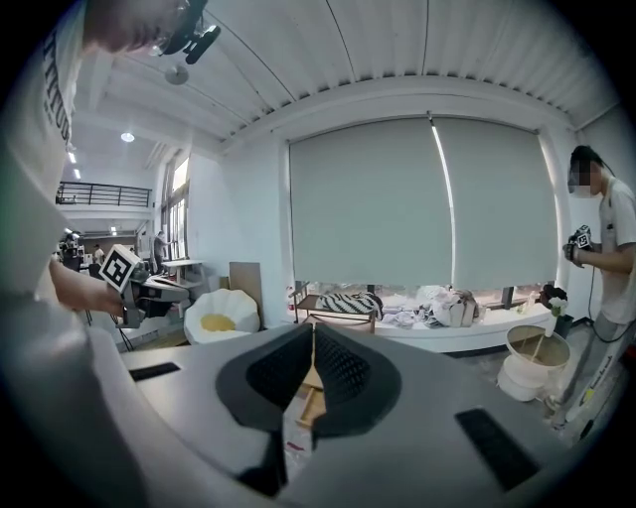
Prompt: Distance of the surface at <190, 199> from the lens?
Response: 2.5 meters.

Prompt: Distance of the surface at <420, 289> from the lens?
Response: 1.5 meters.

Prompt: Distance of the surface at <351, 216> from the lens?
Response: 1.5 meters.

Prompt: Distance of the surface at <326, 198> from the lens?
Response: 1.6 meters.

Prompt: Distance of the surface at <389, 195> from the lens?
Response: 1.4 meters.

